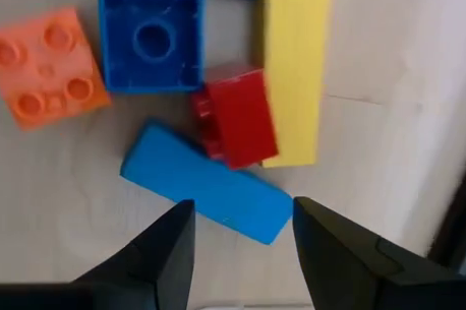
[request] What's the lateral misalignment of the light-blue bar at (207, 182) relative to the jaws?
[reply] left by 1.1 centimetres
